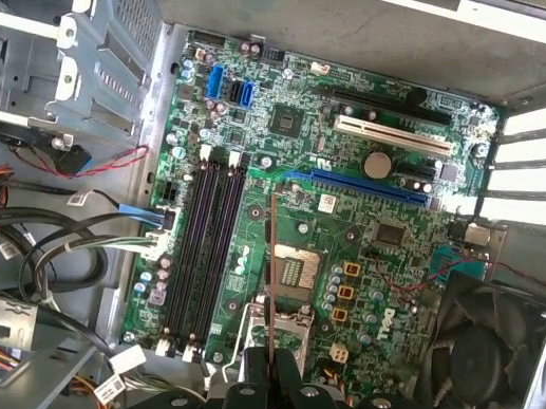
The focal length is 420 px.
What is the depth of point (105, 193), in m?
0.315
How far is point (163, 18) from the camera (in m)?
0.301
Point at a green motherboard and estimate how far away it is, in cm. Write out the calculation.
Pixel: (369, 159)
Edges: (154, 184), (451, 260)
Size in pixels = √((451 - 154)² + (260 - 184)²) = 307 px
Physical size ≈ 23.6 cm
Depth = focal length · physical size / size in pixels = 420 · 23.6 / 307 = 32.3 cm
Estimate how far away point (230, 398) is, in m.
0.104
